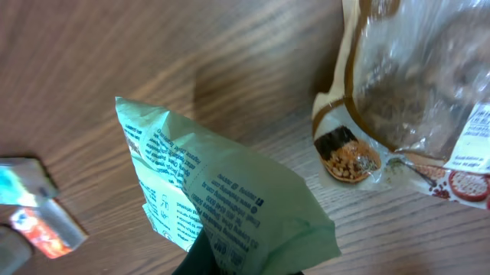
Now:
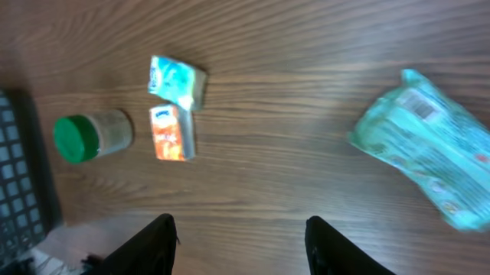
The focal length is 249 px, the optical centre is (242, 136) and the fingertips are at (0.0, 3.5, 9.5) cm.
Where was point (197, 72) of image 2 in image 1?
[19, 165]
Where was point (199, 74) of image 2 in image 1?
[24, 165]
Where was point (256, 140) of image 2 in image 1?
[121, 198]
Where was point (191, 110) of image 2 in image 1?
[48, 199]
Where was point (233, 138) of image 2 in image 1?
[103, 206]
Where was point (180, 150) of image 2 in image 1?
[60, 244]
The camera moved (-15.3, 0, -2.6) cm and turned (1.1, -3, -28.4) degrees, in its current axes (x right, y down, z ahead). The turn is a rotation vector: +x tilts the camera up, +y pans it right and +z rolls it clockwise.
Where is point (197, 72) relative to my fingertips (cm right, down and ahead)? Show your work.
In image 1: (19, 165)
Lens distortion: small
Corrected for the turn = (19, 165) rotated by (-1.1, 3, 28.4) degrees = (53, 67)
Parallax in x = 53 - 197 = -144 px
Pixels from centre = 53 - 242 = -189 px
Depth = (focal length * move right - pixels from centre * move ahead) / parallax = (249 * (-15.3) - (-189) * (-2.6)) / (-144) = (-3809.7 - 491.4) / (-144) = -4301.1 / (-144) = 29.9 cm
Right of the camera = (x - centre x) * depth / focal length = (197 - 242) * 29.9 / 249 = -5.4 cm
Down from the camera = (y - centre y) * depth / focal length = (72 - 136) * 29.9 / 249 = -7.7 cm
From the fingertips = (right, down, depth) - fingertips = (-5.4, -7.7, 29.9) - (0.0, 3.5, 9.5) = (-5.4, -11.2, 20.4) cm
Between the fingers? no
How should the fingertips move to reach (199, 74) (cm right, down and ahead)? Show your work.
In image 1: (24, 165)
Lens distortion: small
Corrected for the turn = (24, 165) rotated by (-1.1, 3, 28.4) degrees = (57, 69)
Parallax in x = 57 - 199 = -142 px
Pixels from centre = 57 - 242 = -185 px
Depth = (focal length * move right - pixels from centre * move ahead) / parallax = (249 * (-15.3) - (-185) * (-2.6)) / (-142) = (-3809.7 - 481) / (-142) = -4290.7 / (-142) = 30.2 cm
Right of the camera = (x - centre x) * depth / focal length = (199 - 242) * 30.2 / 249 = -5.2 cm
Down from the camera = (y - centre y) * depth / focal length = (74 - 136) * 30.2 / 249 = -7.5 cm
From the fingertips = (right, down, depth) - fingertips = (-5.2, -7.5, 30.2) - (0.0, 3.5, 9.5) = (-5.2, -11.0, 20.7) cm
Between the fingers? no
